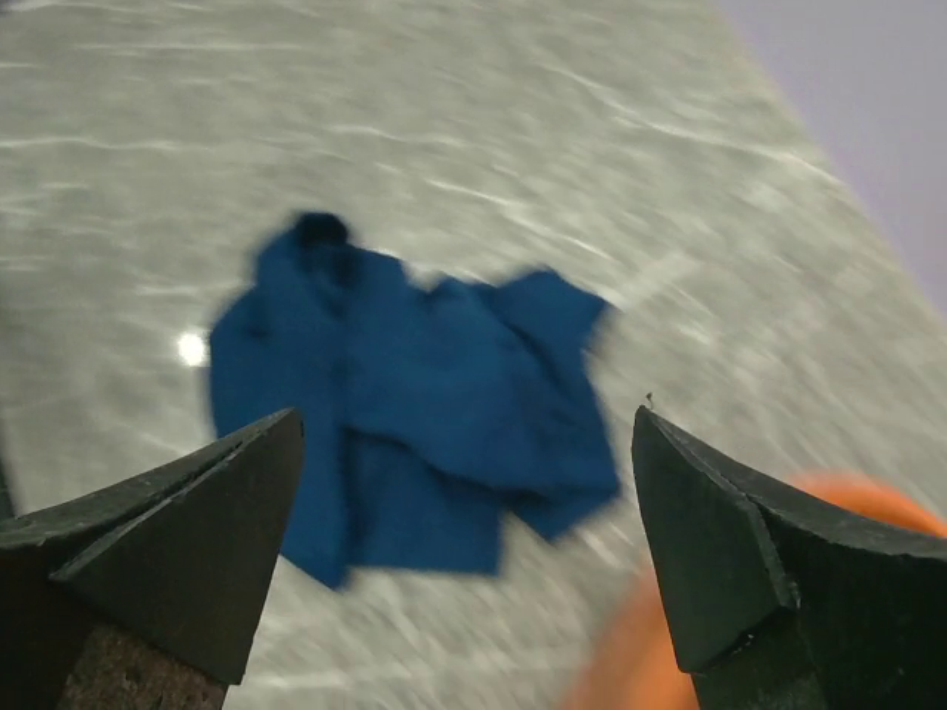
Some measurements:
Input: The cloth at <446, 398>: still ahead of the fingertips after they advance 20cm in the direction they face?
Output: No
Input: Measure the sideways offset of the cloth at <446, 398> from the jaws. [cm] Reply in plain English.
Output: About 2.0cm to the left.
